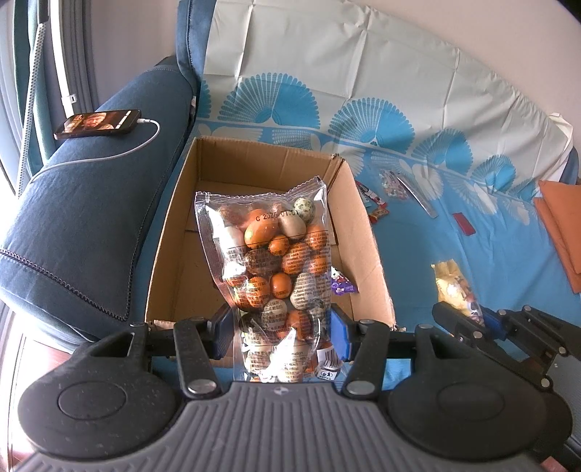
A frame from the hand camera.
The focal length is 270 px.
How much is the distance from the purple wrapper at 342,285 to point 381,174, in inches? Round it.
About 17 in
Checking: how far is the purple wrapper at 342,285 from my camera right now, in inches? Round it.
About 15 in
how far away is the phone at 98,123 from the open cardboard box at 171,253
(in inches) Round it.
About 11 in
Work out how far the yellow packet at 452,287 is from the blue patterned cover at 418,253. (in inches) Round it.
About 17 in
